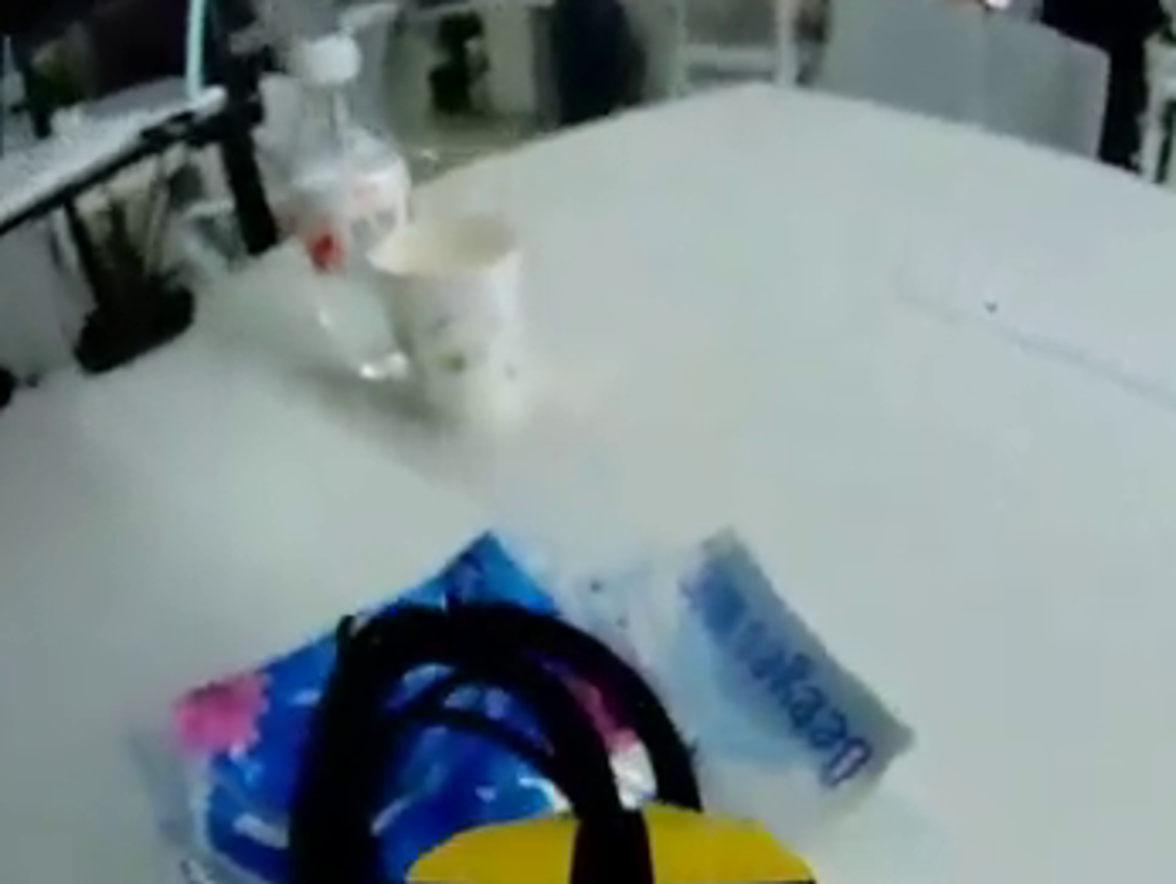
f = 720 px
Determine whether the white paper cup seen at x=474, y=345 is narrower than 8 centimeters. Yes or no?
Yes.
